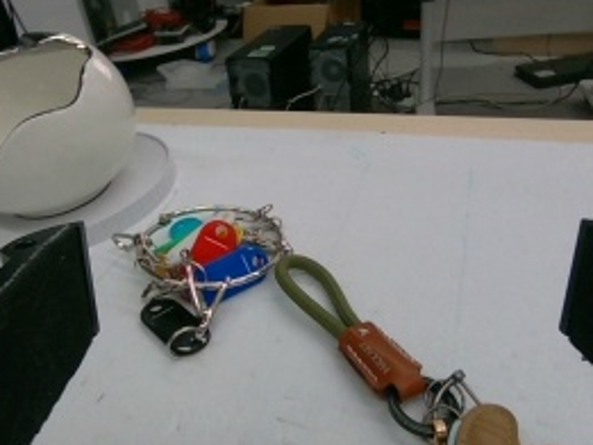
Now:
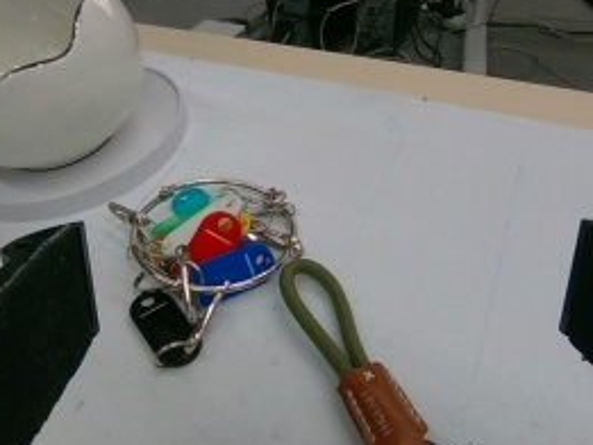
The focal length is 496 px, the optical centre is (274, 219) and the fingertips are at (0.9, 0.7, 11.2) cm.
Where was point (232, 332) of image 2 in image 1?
[237, 322]
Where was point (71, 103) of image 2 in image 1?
[77, 146]
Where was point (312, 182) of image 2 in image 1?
[293, 202]
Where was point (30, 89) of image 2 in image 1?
[41, 135]
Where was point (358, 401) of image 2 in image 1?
[358, 352]
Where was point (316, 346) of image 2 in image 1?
[314, 319]
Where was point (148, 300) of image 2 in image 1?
[157, 307]
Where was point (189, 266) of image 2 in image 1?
[193, 266]
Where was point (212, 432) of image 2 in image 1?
[228, 401]
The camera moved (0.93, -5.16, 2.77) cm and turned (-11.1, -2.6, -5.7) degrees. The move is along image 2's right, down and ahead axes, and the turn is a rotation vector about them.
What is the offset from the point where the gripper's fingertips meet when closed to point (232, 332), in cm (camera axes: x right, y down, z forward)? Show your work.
Same point in image 1: (237, 322)
Lens distortion: small
With the camera's turn undone = (237, 322) rotated by (11.1, 2.6, 5.7) degrees = (255, 222)
Disparity in y = 222 - 332 = -110 px
Pixels from centre = 222 - 219 = 3 px
Depth = (focal length * move down - pixels from centre * move ahead) / disparity = (496 * (-5.16) - 3 * 2.77) / (-110) = (-2559.36 - 8.31) / (-110) = -2567.67 / (-110) = 23.3 cm
Right of the camera = (x - centre x) * depth / focal length = (232 - 274) * 23.3 / 496 = -2.0 cm
Down from the camera = (y - centre y) * depth / focal length = (332 - 219) * 23.3 / 496 = 5.3 cm
From the fingertips = (right, down, depth) - fingertips = (-2.0, 5.3, 23.3) - (0.9, 0.7, 11.2) = (-2.9, 4.6, 12.1) cm
Between the fingers? no
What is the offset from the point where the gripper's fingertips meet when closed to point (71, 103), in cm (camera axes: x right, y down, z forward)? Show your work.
Same point in image 1: (77, 146)
Lens distortion: small
With the camera's turn undone = (77, 146) rotated by (11.1, 2.6, 5.7) degrees = (106, 27)
Disparity in y = 27 - 103 = -76 px
Pixels from centre = 27 - 219 = -192 px
Depth = (focal length * move down - pixels from centre * move ahead) / disparity = (496 * (-5.16) - (-192) * 2.77) / (-76) = (-2559.36 - (-531.84)) / (-76) = -2027.52 / (-76) = 26.7 cm
Right of the camera = (x - centre x) * depth / focal length = (71 - 274) * 26.7 / 496 = -10.9 cm
Down from the camera = (y - centre y) * depth / focal length = (103 - 219) * 26.7 / 496 = -6.2 cm
From the fingertips = (right, down, depth) - fingertips = (-10.9, -6.2, 26.7) - (0.9, 0.7, 11.2) = (-11.8, -6.9, 15.5) cm
Between the fingers? no
